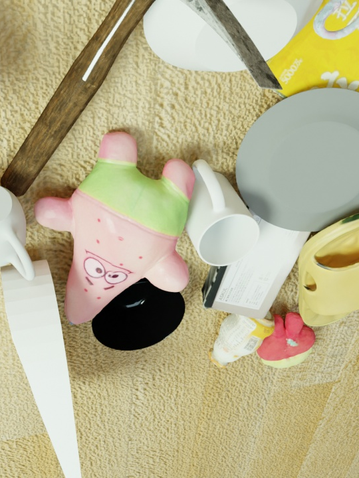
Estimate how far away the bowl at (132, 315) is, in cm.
80.1
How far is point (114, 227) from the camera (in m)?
0.64
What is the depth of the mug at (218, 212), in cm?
70.2
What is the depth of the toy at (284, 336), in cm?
93.3
